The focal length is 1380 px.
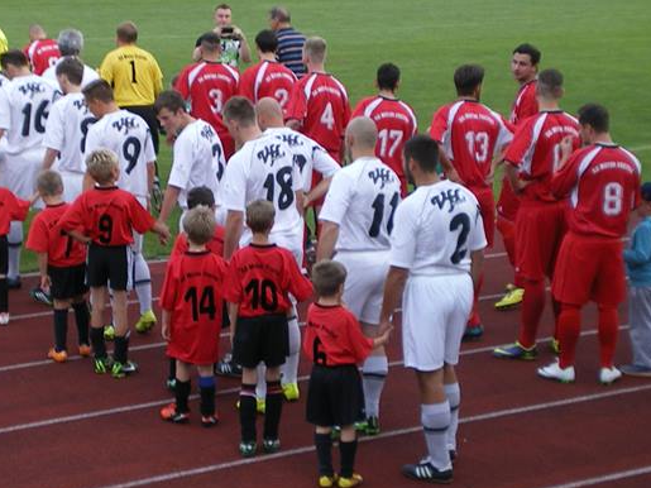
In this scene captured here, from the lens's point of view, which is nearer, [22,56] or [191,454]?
[191,454]

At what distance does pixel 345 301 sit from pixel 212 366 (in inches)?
38.5

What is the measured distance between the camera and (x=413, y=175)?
812 centimetres

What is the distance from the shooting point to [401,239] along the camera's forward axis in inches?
318

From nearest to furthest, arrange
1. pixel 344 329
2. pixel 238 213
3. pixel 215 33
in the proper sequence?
pixel 344 329 < pixel 238 213 < pixel 215 33

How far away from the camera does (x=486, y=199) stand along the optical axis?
11.3 metres

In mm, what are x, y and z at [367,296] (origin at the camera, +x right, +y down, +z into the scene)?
(272, 343, 9036)

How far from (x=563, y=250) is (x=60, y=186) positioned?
380 cm

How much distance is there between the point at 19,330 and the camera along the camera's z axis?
1118cm

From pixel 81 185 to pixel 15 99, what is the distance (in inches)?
47.5

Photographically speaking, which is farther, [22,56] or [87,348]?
[22,56]

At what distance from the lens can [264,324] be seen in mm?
8412

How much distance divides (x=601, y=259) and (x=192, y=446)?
3.16 m

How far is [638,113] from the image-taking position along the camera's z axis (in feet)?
70.5

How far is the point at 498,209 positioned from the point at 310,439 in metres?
3.81

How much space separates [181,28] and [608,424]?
807 inches

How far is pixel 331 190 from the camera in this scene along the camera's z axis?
28.6 feet

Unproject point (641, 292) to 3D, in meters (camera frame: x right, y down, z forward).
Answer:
(2.32, 0.36, 10.21)

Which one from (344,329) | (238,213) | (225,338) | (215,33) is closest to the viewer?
(344,329)

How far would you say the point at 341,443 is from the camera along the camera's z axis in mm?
8150

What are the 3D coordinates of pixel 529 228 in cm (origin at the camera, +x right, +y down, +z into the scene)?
(154, -12, 1047)

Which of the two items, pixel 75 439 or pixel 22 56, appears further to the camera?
pixel 22 56

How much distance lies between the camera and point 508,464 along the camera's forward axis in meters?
8.69
